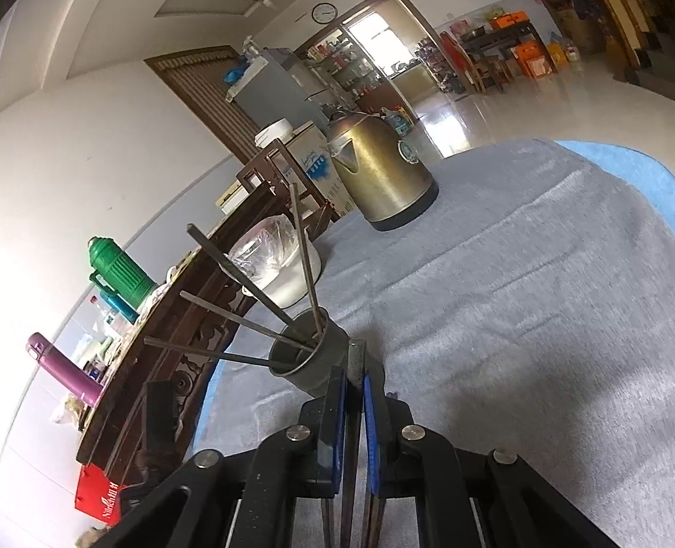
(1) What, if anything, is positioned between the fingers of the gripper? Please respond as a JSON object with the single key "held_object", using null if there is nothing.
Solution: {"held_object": "thin dark stick"}
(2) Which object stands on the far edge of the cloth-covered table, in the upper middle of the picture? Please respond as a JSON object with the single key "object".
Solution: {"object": "kettle"}
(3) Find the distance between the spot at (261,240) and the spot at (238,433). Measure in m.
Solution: 0.337
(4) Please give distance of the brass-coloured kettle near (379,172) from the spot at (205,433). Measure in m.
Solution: 0.568
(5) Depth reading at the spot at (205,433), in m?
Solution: 0.458
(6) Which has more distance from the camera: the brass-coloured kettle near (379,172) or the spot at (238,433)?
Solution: brass-coloured kettle near (379,172)
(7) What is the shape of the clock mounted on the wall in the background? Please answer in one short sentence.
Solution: The clock is round.
